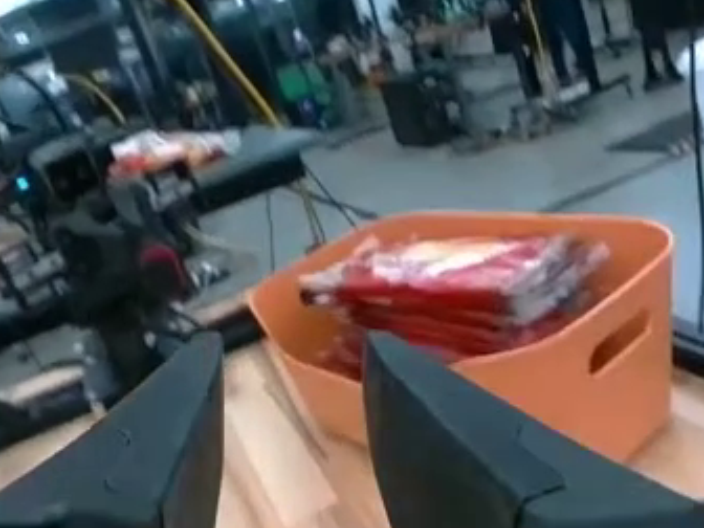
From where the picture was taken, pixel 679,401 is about 0.481 m away.
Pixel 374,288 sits 0.509 m from the camera.
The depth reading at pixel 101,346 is 0.721 m.
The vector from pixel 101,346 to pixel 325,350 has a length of 0.292 m.
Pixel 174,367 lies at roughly 0.088 m from the camera.
